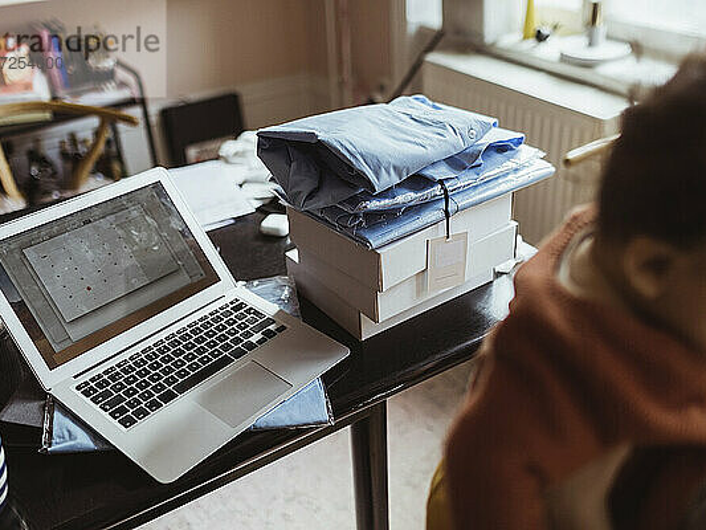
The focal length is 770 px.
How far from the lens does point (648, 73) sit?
59 cm

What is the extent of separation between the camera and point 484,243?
3.82 ft

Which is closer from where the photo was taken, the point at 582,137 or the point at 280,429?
the point at 280,429

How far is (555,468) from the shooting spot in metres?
0.54

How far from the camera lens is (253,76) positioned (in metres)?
3.34

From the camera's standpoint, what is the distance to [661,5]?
2.23 meters

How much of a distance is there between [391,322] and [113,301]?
1.33 feet

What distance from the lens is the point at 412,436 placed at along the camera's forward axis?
204 centimetres

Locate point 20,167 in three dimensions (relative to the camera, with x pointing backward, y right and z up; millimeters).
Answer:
(-2819, -1212, 355)

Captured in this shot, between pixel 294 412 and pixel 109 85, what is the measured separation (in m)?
2.20

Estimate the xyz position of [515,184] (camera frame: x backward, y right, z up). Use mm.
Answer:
(-1150, 245, 120)

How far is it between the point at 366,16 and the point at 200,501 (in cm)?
192

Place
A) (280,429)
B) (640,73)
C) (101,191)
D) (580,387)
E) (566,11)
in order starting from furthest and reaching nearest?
(566,11) → (101,191) → (280,429) → (640,73) → (580,387)

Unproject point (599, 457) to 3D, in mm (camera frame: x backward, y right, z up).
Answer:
(-546, 176, -138)

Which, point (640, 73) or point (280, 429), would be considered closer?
point (640, 73)

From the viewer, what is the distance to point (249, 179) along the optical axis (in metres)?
1.62

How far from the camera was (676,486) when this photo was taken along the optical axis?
549 millimetres

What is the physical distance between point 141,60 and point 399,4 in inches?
42.7

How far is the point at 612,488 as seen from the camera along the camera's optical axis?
23.8 inches

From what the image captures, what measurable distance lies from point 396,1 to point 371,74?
420 mm

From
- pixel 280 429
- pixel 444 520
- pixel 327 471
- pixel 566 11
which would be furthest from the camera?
pixel 566 11

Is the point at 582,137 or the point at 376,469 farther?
the point at 582,137

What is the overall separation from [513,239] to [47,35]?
2187mm
